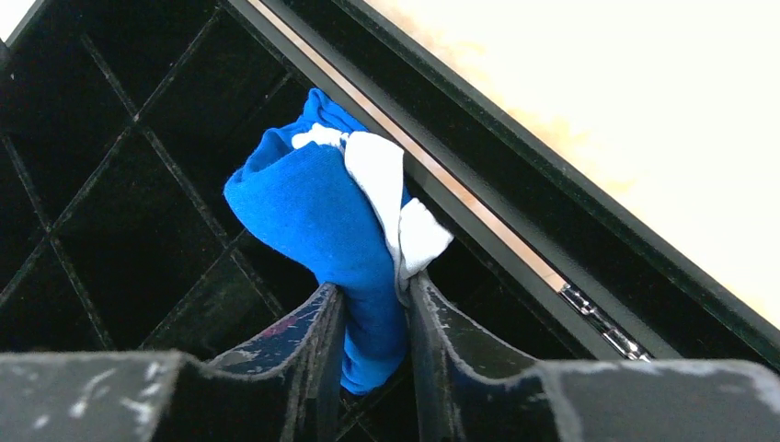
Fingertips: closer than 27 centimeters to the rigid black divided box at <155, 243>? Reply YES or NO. YES
